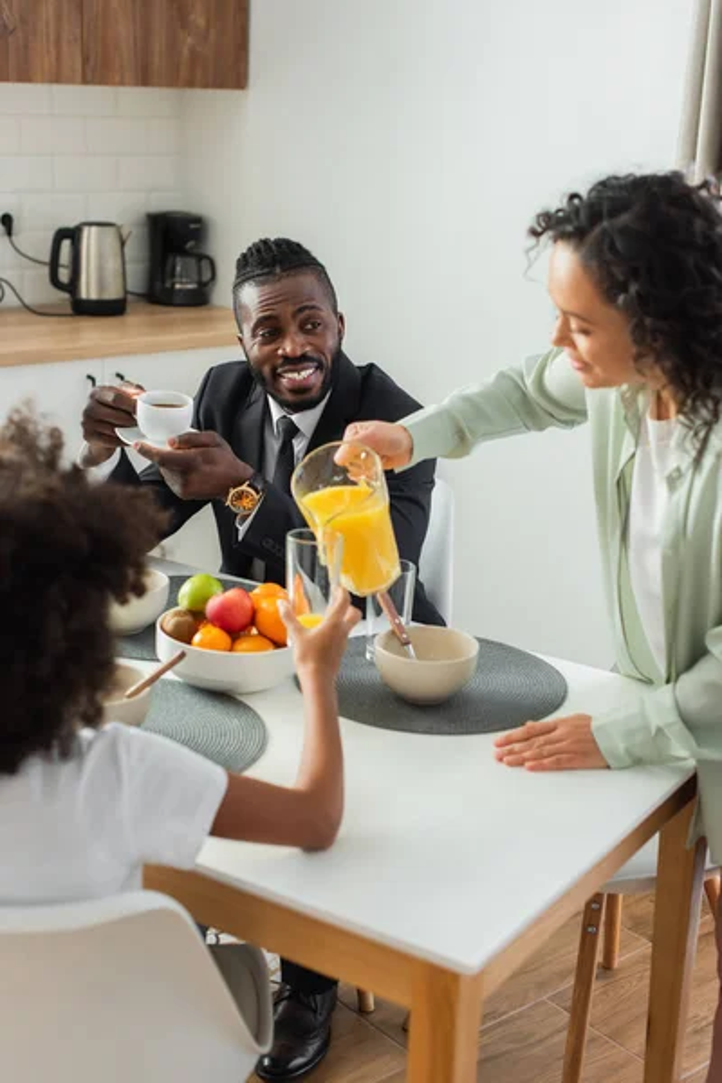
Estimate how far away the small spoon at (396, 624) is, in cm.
181.6
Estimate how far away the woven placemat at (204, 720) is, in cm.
168.8
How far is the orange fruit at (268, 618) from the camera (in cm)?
180.6
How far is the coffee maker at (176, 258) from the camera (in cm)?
395.0
